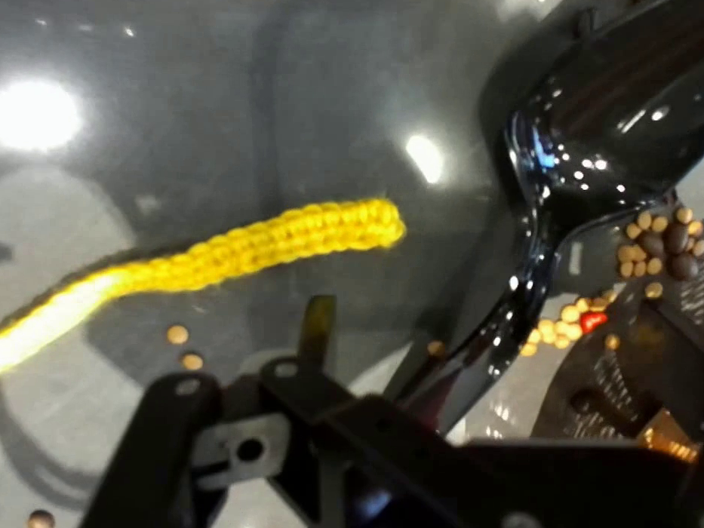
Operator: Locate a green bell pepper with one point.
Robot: Not in frame
